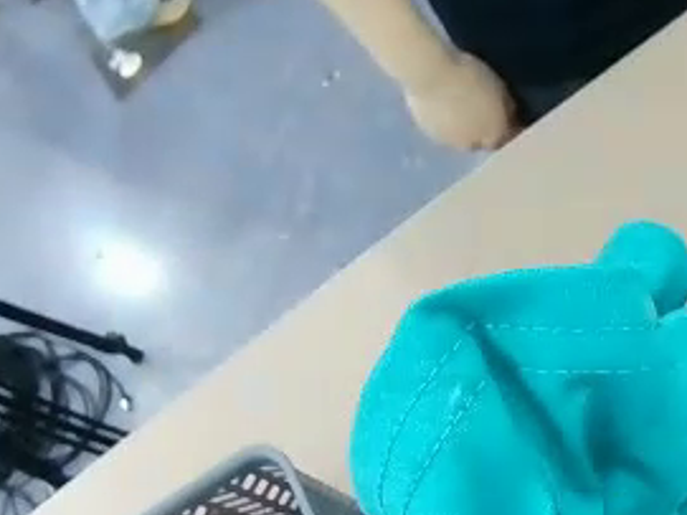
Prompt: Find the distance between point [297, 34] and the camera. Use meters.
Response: Around 2.008m.

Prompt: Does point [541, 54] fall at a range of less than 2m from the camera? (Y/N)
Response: Y

